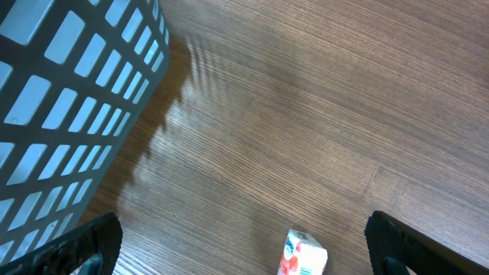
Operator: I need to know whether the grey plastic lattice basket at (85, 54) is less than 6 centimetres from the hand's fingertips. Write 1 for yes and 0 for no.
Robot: 0
